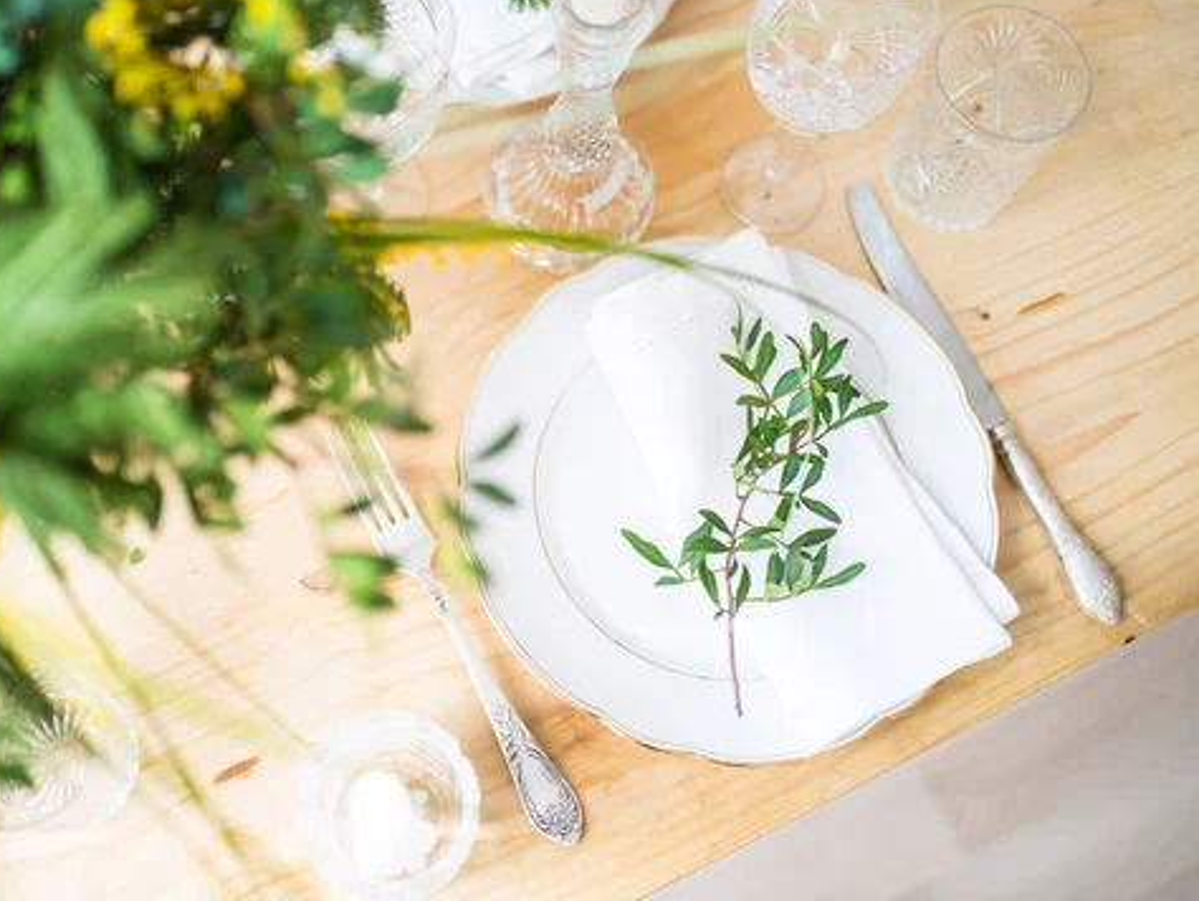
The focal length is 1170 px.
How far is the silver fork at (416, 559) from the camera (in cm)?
75.0
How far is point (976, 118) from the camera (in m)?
0.850
